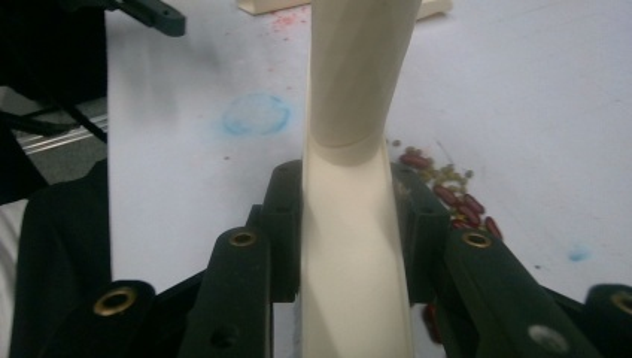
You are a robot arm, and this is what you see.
Depth estimate for the cream handle seen at [351, 112], please. No need to be exact.
=> 9 centimeters
the camera and pixel [476, 296] less than 10 centimeters apart? Return a boolean.
=> True
Which is nearer in depth, pixel [401, 132] or pixel [453, 239]?
=> Pixel [453, 239]
What is the distance between pixel [465, 90] and the cream handle seen at [351, 112], measured point to point? No need to be exact.
=> 19 centimeters
Determine whether pixel [203, 130] is located at a distance greater than 50 centimeters from the camera. Return a boolean.
=> False
What's the range from the camera to pixel [577, 130]? No need to be exact.
=> 21 centimeters
what is distance of pixel [465, 90] to the camera
No need to be exact.
=> 24 centimeters
